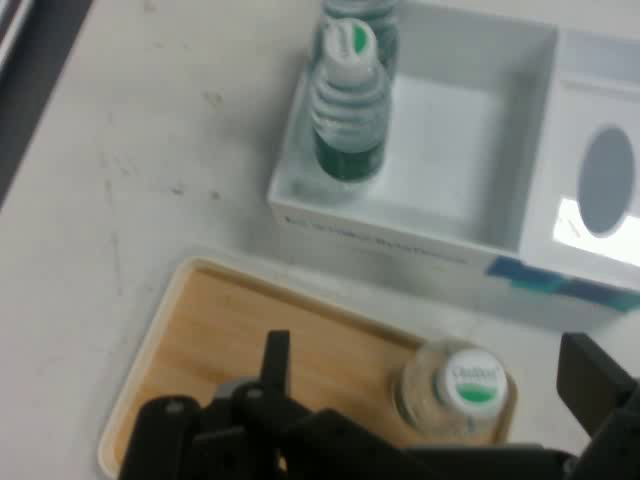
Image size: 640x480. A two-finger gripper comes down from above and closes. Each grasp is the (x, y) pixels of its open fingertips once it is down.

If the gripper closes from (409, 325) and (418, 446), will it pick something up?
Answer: No

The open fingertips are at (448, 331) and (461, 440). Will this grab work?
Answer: Yes

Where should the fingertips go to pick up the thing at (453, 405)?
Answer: [[441, 330], [461, 443]]

